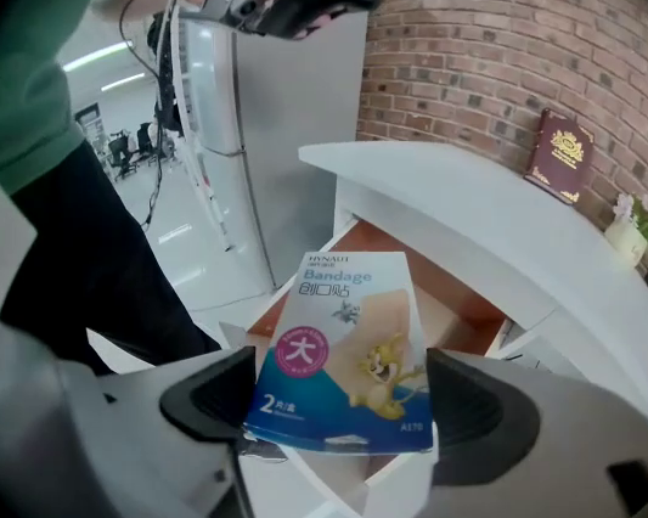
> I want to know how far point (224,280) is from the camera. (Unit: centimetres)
143.8 cm
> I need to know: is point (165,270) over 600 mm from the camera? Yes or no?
Yes
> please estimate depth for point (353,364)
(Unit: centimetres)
7.8 cm
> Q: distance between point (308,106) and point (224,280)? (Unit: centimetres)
139.0 cm
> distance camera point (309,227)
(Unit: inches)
33.6 in
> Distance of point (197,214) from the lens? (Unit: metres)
1.884 m
